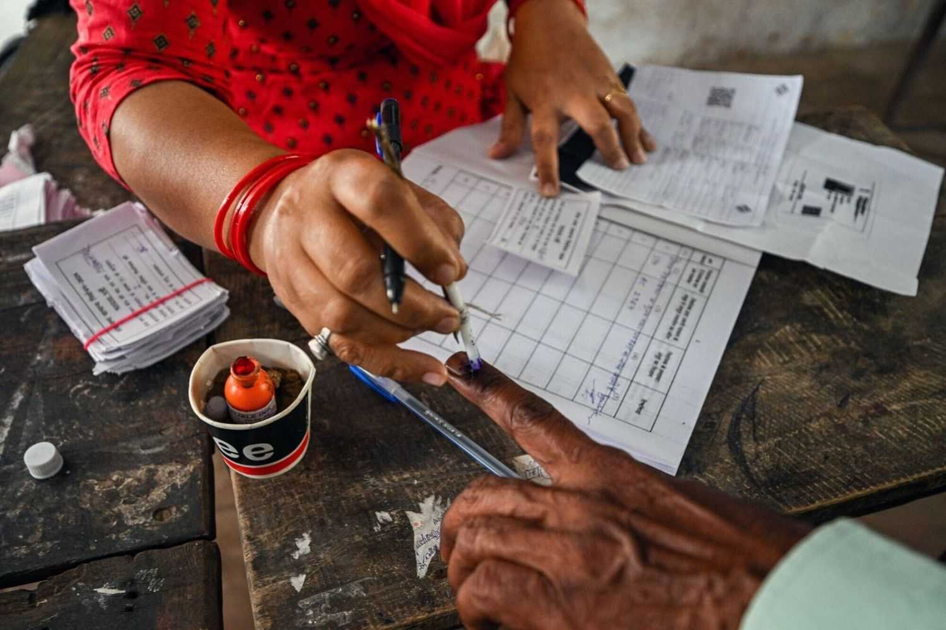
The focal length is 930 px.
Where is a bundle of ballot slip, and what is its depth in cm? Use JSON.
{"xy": [125, 289], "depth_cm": 65.8}
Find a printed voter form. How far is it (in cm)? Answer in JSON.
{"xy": [594, 315], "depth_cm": 65.8}
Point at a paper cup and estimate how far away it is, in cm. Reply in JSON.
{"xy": [262, 434], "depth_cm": 53.3}
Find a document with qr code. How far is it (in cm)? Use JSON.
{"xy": [705, 143], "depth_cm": 81.8}
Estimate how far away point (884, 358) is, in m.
0.64
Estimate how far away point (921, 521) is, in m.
1.07
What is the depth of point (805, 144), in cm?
83.1
